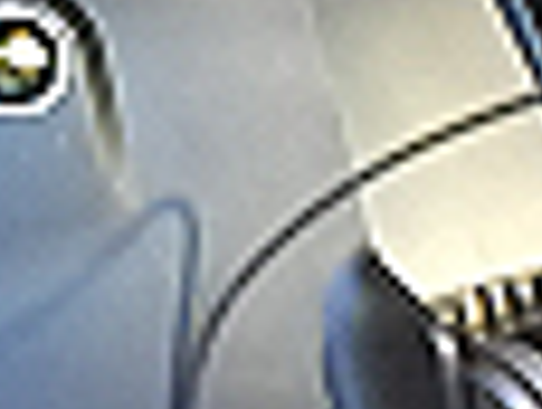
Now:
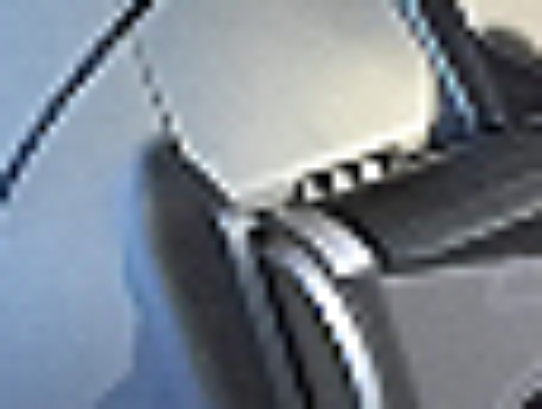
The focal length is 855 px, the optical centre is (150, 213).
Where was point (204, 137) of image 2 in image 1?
[394, 248]
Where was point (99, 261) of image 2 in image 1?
[303, 355]
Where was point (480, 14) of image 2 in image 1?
out of view
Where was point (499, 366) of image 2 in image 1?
out of view
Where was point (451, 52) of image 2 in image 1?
out of view
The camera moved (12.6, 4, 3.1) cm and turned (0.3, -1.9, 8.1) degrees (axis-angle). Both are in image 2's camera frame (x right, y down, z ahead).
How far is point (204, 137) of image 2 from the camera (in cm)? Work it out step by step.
In image 1: (394, 248)
Lens distortion: small
With the camera's turn undone = (394, 248) rotated by (-0.3, 1.9, -8.1) degrees = (428, 216)
Parallax in x = 428 - 204 = 224 px
Pixels from centre = 428 - 150 = 278 px
Depth = (focal length · move right - pixels from centre · move ahead) / parallax = (855 · 12.6 - 278 · 3.1) / 224 = (10773 - 861.8) / 224 = 9911.2 / 224 = 44.2 cm
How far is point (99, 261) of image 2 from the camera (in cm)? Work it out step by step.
In image 1: (303, 355)
Lens distortion: small
With the camera's turn undone = (303, 355) rotated by (-0.3, 1.9, -8.1) degrees = (351, 335)
Parallax in x = 351 - 99 = 252 px
Pixels from centre = 351 - 150 = 201 px
Depth = (focal length · move right - pixels from centre · move ahead) / parallax = (855 · 12.6 - 201 · 3.1) / 252 = (10773 - 623.1) / 252 = 10149.9 / 252 = 40.3 cm
